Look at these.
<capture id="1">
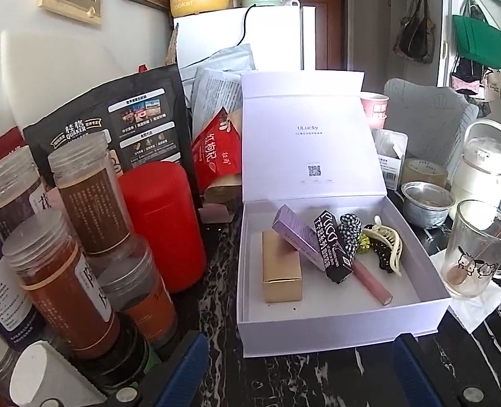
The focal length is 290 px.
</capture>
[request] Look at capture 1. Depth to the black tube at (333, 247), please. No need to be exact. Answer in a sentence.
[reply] Looking through the camera, the black tube at (333, 247) is about 34 cm away.
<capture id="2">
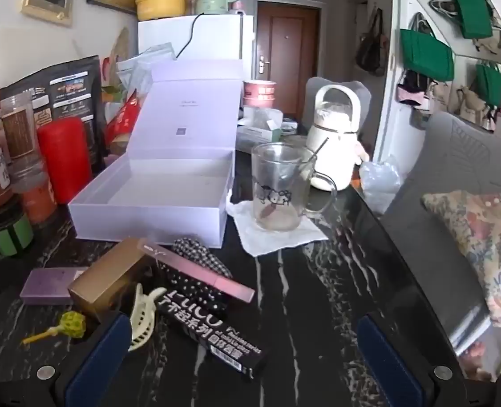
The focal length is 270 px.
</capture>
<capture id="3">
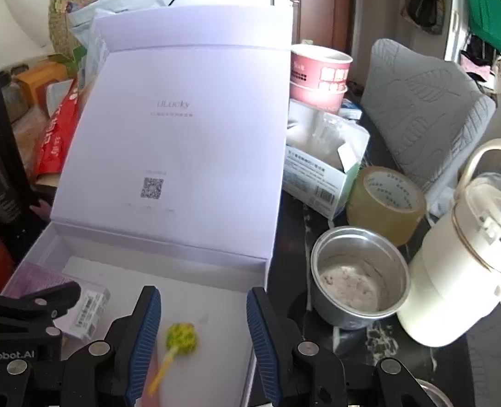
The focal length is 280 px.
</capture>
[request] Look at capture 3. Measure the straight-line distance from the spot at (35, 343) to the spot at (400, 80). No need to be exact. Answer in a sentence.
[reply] The spot at (35, 343) and the spot at (400, 80) are 73 cm apart.
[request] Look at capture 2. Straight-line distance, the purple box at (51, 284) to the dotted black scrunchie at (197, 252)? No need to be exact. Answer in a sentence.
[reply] The direct distance between the purple box at (51, 284) and the dotted black scrunchie at (197, 252) works out to 18 cm.
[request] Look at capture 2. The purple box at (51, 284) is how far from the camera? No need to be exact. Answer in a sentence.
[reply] The distance from the camera to the purple box at (51, 284) is 24 cm.
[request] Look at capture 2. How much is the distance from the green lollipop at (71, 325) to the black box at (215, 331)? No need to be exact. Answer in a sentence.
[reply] Between the green lollipop at (71, 325) and the black box at (215, 331), the distance is 14 cm.
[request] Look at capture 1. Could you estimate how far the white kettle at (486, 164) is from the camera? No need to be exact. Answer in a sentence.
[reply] From the lens, the white kettle at (486, 164) is about 34 cm away.
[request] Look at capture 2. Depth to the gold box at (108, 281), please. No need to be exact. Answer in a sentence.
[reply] From the lens, the gold box at (108, 281) is about 24 cm away.
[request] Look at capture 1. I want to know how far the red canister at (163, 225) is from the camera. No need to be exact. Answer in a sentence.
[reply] The range from the camera to the red canister at (163, 225) is 32 cm.
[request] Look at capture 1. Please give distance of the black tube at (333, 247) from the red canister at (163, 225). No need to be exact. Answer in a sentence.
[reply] The red canister at (163, 225) lies at a distance from the black tube at (333, 247) of about 20 cm.
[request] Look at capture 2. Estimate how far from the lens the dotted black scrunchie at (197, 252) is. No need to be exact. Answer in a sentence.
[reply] As far as I can tell, the dotted black scrunchie at (197, 252) is 30 cm from the camera.
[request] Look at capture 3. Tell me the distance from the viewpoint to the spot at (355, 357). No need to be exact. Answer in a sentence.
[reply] The estimated depth of the spot at (355, 357) from the camera is 22 cm.
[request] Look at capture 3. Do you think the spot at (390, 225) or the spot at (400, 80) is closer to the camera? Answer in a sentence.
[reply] Between the spot at (390, 225) and the spot at (400, 80), the one that comes first in depth is the spot at (390, 225).
